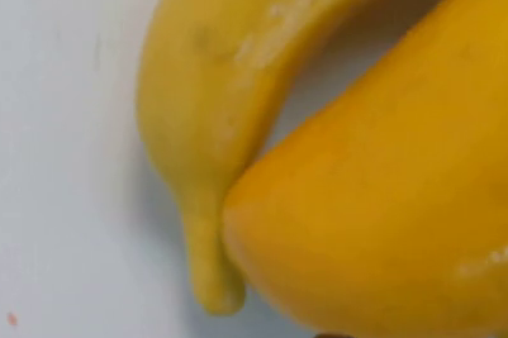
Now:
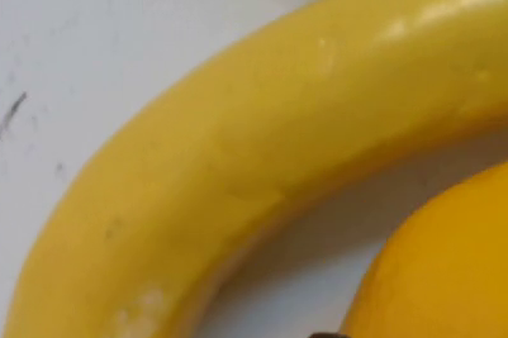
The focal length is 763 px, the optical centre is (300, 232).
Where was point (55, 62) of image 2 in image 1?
out of view
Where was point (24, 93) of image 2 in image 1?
out of view
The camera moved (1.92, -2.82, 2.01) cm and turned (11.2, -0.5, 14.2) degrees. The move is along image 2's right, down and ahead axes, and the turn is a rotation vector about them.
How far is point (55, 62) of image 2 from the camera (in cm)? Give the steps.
In image 1: out of view, so can't triangulate
Depth: about 18.3 cm
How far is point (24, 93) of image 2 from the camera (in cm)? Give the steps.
In image 1: out of view, so can't triangulate
Depth: about 18.4 cm
